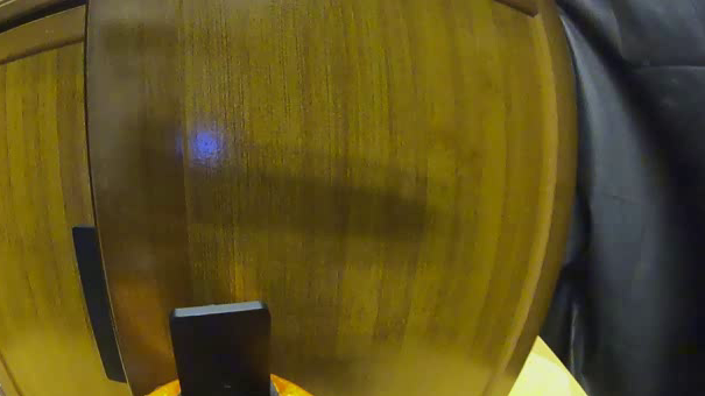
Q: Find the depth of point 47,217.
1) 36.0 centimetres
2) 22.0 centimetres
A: 2)
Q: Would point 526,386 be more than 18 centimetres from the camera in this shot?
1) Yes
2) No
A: 1)
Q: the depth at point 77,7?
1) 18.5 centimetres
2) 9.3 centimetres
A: 1)
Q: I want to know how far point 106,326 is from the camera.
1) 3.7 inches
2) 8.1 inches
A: 2)
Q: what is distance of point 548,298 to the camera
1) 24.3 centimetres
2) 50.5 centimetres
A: 1)
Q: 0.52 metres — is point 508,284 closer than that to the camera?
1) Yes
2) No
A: 1)
